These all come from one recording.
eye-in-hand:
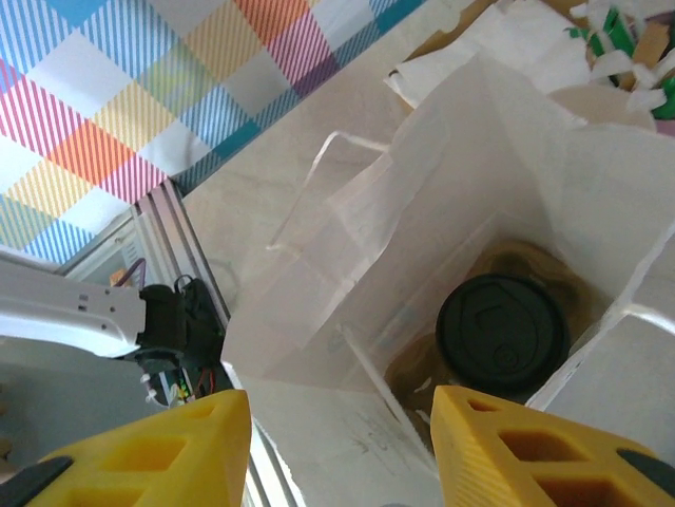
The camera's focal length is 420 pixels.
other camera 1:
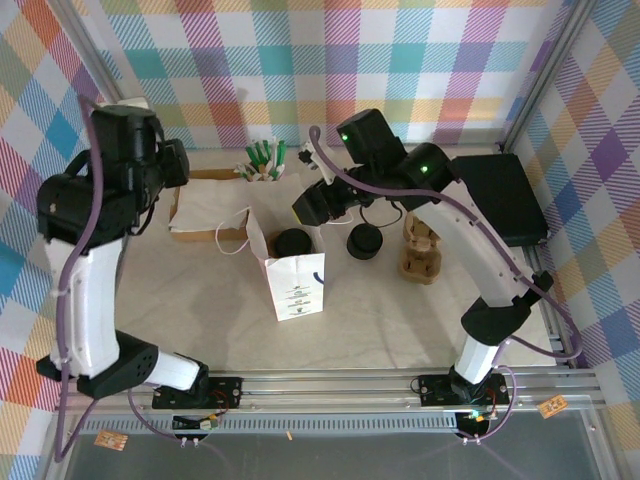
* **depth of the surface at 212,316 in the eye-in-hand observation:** 57 cm.
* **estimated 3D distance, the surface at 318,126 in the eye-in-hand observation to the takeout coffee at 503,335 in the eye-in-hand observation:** 45 cm.
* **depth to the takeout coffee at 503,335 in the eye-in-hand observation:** 28 cm.
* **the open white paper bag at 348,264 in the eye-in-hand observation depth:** 23 cm.
